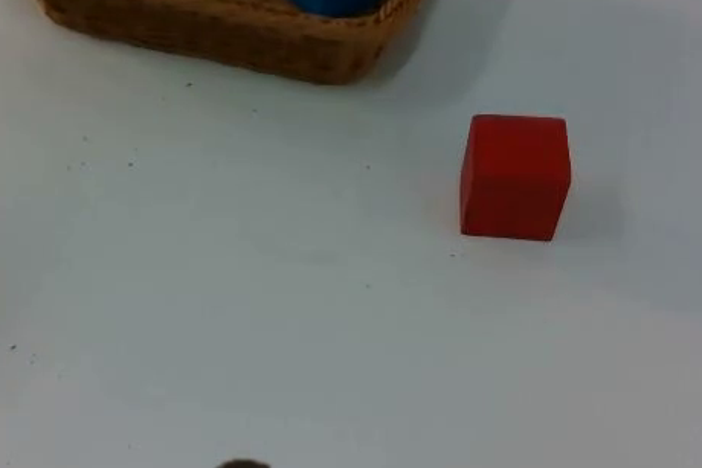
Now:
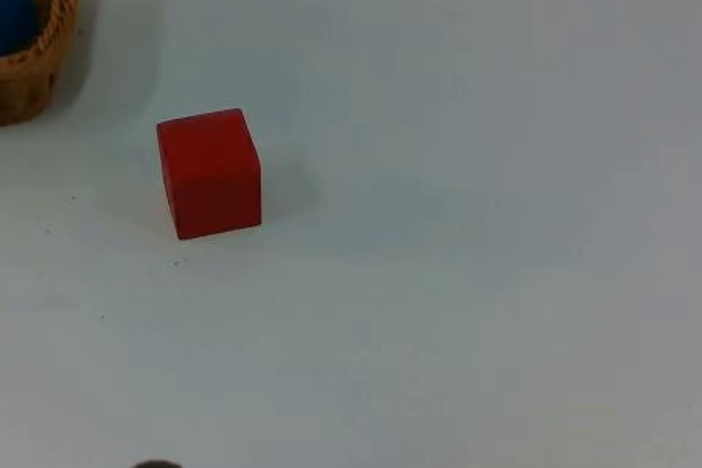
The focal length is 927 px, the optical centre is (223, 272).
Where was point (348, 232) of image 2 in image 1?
[644, 273]
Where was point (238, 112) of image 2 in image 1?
[562, 122]
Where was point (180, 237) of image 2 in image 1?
[464, 231]
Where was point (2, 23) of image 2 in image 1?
out of view
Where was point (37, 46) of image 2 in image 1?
[378, 15]
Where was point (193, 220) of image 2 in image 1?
[481, 217]
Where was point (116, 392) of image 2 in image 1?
[364, 358]
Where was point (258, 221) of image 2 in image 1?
[550, 237]
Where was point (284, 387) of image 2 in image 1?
[533, 406]
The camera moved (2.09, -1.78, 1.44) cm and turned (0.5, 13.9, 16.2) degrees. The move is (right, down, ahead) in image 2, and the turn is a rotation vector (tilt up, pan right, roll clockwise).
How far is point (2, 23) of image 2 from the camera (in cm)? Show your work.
Match in image 1: out of view, so can't triangulate
Depth ≈ 60.9 cm
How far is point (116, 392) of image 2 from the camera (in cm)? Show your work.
Match in image 1: (364, 358)
Lens distortion: small
Without the rotation = (364, 358) rotated by (-0.5, -13.9, -16.2) degrees = (160, 354)
Disparity in x = 160 - 116 = 44 px
Pixels from centre = 160 - 223 = -63 px
Depth = (focal length × move right - pixels from centre × move ahead) / disparity = (927 × 2.09 - (-63) × 1.44) / 44 = (1937.43 - (-90.72)) / 44 = 2028.15 / 44 = 46.1 cm
